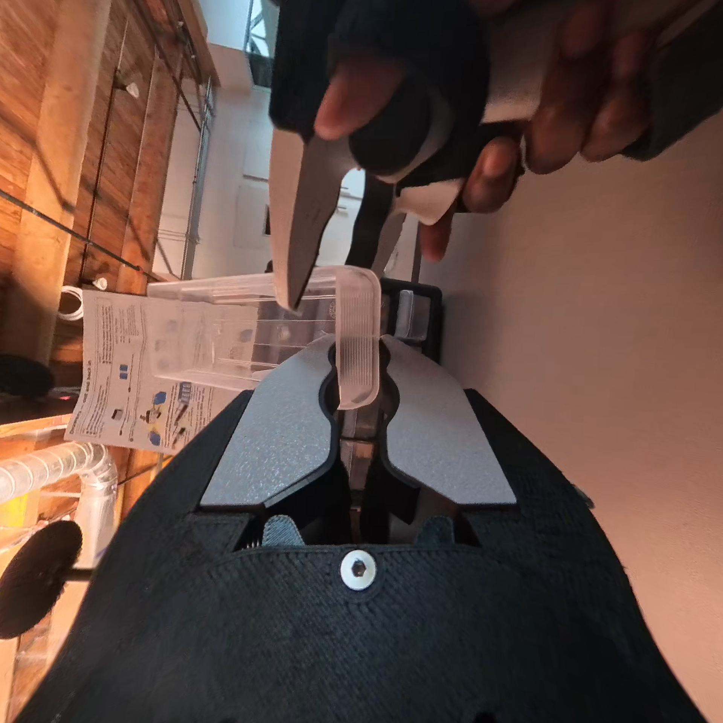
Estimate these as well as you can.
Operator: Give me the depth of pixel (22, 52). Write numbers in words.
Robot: Two thousand three hundred ninety-seven millimetres.
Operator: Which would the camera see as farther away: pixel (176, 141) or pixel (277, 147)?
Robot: Pixel (176, 141).
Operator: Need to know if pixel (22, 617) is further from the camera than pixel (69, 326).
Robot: No.
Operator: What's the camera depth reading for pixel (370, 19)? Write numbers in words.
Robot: Seventy-four millimetres.
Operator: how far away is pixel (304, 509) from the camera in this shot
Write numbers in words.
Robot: Sixty-nine millimetres.
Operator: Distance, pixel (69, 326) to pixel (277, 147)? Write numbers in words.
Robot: Four thousand three hundred sixteen millimetres.
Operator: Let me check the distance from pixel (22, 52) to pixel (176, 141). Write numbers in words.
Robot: Two thousand two hundred fifty-nine millimetres.
